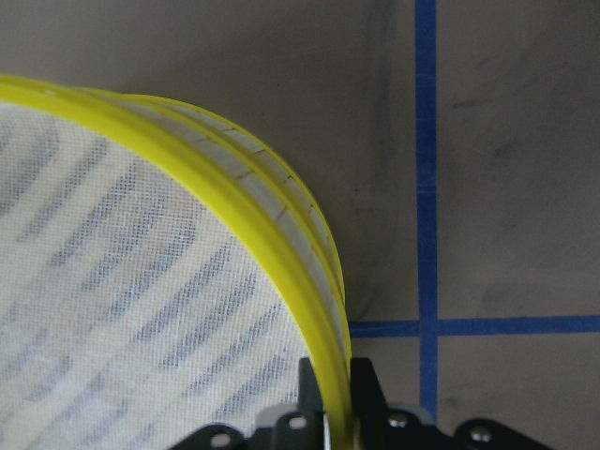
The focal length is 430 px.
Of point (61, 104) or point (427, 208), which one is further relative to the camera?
point (427, 208)

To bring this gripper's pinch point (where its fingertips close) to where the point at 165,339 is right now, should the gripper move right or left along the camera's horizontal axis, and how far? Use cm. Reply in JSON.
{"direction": "left", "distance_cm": 6.2}

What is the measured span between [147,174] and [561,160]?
0.640 ft

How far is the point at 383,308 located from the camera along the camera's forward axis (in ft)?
0.792

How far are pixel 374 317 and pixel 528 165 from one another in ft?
0.371

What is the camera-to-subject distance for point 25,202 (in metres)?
0.152

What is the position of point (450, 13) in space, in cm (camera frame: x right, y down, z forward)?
(6.9, -9.9, 20.6)

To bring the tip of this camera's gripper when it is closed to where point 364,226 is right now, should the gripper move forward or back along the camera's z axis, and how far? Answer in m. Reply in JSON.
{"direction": "forward", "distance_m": 0.072}

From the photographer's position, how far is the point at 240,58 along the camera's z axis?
0.219 m

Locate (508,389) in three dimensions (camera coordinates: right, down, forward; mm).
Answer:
(115, 95, 246)

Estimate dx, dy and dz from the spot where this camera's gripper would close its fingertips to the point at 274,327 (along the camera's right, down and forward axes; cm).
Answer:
(-2.2, -2.3, -0.6)

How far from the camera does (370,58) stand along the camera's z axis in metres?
0.213

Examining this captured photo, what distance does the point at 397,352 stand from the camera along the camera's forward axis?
0.808 feet

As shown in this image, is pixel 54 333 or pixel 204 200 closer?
pixel 204 200

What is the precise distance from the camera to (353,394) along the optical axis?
13.2 centimetres

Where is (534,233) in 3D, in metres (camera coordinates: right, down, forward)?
(0.119, 0.006, 0.225)

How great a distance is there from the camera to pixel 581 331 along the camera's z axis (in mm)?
235

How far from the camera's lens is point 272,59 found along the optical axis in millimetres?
217

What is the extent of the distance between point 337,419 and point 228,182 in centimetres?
7.2

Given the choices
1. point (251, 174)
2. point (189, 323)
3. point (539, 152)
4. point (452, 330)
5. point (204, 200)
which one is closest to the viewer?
point (204, 200)

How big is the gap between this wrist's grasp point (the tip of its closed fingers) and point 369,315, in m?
0.087

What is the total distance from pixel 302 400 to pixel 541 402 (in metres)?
0.187

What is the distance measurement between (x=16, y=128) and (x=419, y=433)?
15.6 centimetres

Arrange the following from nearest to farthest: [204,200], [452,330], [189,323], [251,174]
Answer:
1. [204,200]
2. [251,174]
3. [189,323]
4. [452,330]

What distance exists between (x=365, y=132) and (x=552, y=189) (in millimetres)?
100

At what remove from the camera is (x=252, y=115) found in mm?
224

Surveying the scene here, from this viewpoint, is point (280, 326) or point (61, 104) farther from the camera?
point (280, 326)
